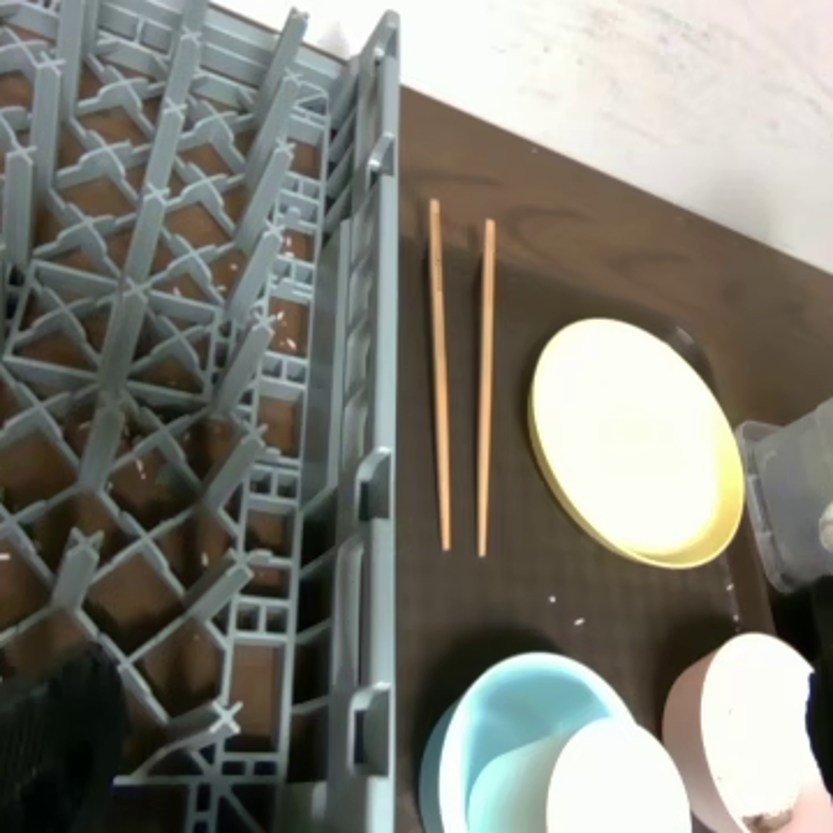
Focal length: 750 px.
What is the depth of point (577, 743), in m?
0.308
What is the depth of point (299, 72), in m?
0.489
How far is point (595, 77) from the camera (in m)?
0.586
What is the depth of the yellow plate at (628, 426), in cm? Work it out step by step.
True size ≈ 18.3 cm
Edges: (560, 334), (710, 559)
Size in the image = sqrt((710 - 560)^2 + (559 - 334)^2) = 270 px
Depth = focal length * true size / size in the image = 750 * 18.3 / 270 = 50.8 cm
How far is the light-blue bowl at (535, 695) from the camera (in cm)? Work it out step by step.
True size ≈ 10.1 cm
Edges: (420, 790), (591, 671)
Size in the image = sqrt((591 - 420)^2 + (790 - 671)^2) = 208 px
Depth = focal length * true size / size in the image = 750 * 10.1 / 208 = 36.4 cm
